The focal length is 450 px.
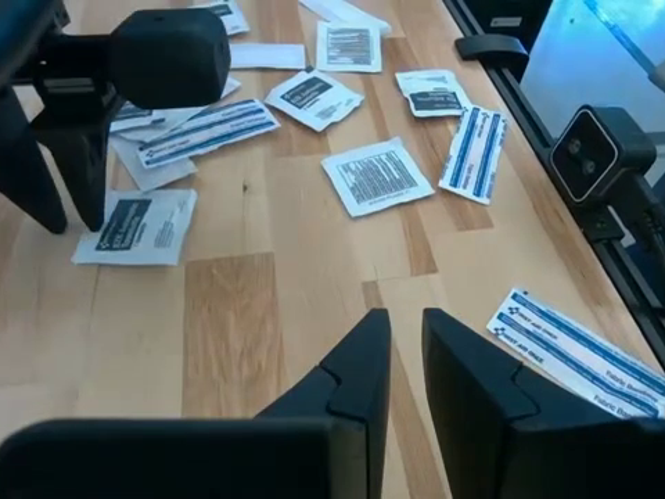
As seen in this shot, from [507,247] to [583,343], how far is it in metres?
0.066

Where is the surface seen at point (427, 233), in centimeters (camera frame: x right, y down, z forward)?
(5.6, -0.9, 26.0)

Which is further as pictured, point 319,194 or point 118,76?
point 319,194

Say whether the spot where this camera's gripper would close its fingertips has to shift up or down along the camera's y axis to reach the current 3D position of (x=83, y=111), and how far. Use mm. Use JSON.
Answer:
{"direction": "up", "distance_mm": 81}

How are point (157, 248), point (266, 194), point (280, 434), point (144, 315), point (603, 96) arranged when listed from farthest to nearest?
point (603, 96) > point (266, 194) > point (157, 248) > point (144, 315) > point (280, 434)

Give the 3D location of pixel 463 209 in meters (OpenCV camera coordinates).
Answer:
(0.081, -0.024, 0.271)

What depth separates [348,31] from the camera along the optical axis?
14.84 inches

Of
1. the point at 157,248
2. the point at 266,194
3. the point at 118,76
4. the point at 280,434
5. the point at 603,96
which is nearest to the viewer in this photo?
the point at 280,434

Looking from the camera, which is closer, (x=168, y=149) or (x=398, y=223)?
(x=398, y=223)

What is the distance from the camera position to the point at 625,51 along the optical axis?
6.407 feet

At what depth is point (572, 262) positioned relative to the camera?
250 mm

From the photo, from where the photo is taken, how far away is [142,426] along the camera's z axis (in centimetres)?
3.6

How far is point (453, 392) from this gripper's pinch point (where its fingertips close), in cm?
3.0

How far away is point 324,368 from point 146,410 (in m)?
0.156

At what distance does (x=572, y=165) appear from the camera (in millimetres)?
262

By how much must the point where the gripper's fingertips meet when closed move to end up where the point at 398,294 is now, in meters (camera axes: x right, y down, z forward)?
(0.016, 0.004, 0.127)

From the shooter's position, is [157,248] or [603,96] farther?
[603,96]

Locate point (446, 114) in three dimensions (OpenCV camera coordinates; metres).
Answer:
(0.084, -0.098, 0.321)

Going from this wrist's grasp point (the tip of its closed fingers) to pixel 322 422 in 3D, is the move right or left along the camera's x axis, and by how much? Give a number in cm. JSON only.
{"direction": "left", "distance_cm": 2.0}

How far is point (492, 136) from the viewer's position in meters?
0.308

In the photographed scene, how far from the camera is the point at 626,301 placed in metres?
0.235

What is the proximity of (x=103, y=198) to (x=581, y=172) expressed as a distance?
27.1 cm

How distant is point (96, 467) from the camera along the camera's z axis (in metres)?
0.037

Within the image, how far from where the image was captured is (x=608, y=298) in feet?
0.773

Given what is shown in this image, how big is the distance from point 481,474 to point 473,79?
34.5 cm

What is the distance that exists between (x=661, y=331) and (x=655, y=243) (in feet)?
0.158

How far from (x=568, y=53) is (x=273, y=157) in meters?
2.134
